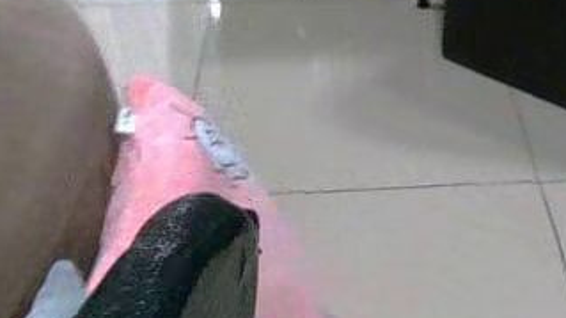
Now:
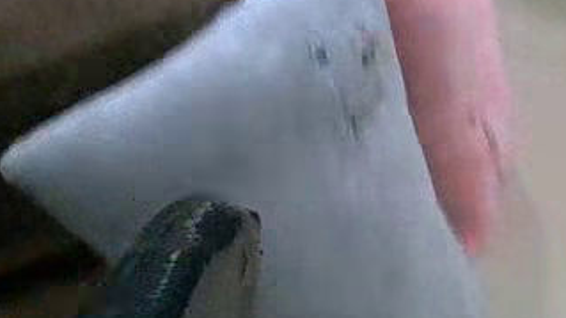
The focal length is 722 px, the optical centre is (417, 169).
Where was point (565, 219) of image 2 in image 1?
out of view
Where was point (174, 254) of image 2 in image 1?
on the gripper
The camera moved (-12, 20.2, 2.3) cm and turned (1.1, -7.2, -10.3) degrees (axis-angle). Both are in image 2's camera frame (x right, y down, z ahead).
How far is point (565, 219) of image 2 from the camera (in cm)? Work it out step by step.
In image 1: out of view, so can't triangulate
Depth by eye ~ 79.6 cm
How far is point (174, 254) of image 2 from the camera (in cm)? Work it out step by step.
In image 1: it moves with the camera, so can't triangulate
Depth by eye ~ 7.9 cm
